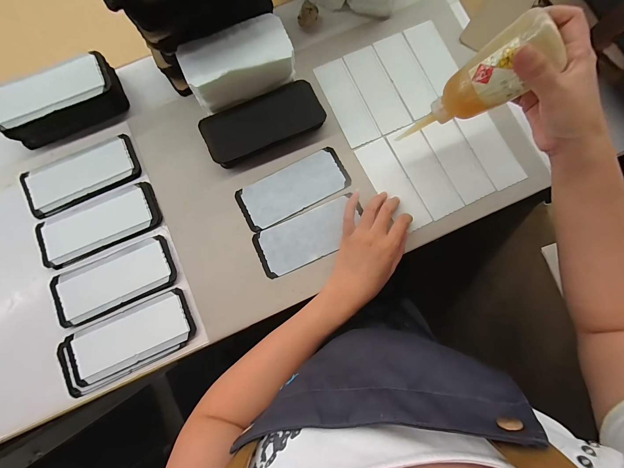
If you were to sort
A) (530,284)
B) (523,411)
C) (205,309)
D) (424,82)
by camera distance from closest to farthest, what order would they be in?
(523,411) → (205,309) → (424,82) → (530,284)

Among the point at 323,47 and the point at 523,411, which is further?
the point at 323,47

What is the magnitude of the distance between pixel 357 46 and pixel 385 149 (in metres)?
0.18

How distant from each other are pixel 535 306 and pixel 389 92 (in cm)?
47.8

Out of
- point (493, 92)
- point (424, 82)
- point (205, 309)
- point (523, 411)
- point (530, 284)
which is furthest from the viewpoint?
point (530, 284)

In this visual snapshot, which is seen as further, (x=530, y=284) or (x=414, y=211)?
(x=530, y=284)

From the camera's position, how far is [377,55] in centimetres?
42.7

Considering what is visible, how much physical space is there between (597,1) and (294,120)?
1.386 feet

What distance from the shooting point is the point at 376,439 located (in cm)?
19.5

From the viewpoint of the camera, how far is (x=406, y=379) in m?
0.23

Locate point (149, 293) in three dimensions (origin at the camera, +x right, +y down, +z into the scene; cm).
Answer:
(-22.4, 8.2, 37.0)

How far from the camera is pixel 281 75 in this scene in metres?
0.38

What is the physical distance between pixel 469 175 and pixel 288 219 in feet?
0.91

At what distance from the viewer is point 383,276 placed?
1.131ft

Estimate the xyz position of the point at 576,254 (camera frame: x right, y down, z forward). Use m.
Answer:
(0.300, 0.022, 0.306)

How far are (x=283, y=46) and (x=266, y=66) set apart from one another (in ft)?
0.12

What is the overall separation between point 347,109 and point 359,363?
35.5 cm

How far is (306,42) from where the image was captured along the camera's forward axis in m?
0.43

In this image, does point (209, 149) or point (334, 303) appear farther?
point (209, 149)

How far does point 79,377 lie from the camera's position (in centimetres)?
34.7

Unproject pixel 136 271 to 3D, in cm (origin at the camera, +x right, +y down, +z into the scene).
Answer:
(-24.2, 5.1, 37.1)

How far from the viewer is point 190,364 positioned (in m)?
0.97

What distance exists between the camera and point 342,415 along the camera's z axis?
208mm
